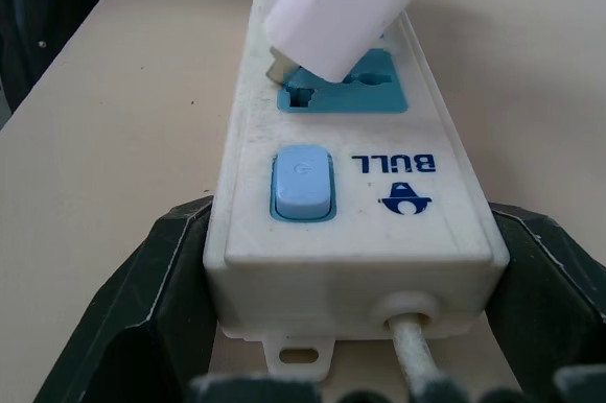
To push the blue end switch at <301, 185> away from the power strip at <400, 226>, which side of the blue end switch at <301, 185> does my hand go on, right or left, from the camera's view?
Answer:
right
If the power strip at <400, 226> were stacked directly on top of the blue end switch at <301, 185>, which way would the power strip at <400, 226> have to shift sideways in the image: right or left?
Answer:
left
